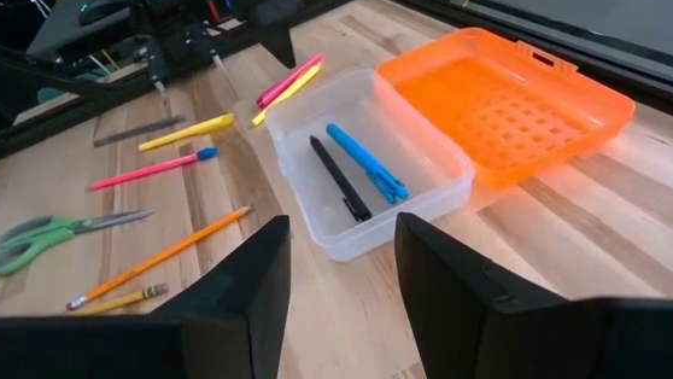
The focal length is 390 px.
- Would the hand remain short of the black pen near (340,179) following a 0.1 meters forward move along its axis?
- Yep.
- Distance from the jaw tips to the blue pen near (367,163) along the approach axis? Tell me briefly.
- Something like 0.234 meters.
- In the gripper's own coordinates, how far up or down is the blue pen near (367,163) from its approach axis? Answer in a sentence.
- The TCP, moving up or down in the gripper's frame to center on the blue pen near (367,163), needs to go 0.069 meters down.
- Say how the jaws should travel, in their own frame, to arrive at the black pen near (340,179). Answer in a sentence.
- The gripper should go 0.023 meters to the right, 0.085 meters down and 0.236 meters forward.
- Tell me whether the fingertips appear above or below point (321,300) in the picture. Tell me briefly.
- In the picture, the fingertips are above point (321,300).
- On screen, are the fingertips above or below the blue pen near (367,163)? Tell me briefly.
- In the camera image, the fingertips are below the blue pen near (367,163).
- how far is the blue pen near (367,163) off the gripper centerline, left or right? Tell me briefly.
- Just about 0.046 meters to the right.
